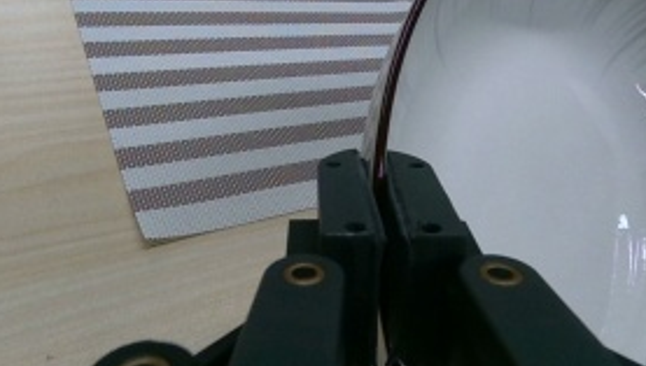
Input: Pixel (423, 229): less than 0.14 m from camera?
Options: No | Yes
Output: Yes
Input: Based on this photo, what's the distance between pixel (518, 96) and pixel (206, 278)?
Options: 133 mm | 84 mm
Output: 133 mm
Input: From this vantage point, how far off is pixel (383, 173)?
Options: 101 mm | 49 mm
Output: 101 mm
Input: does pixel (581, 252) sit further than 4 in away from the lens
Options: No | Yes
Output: Yes
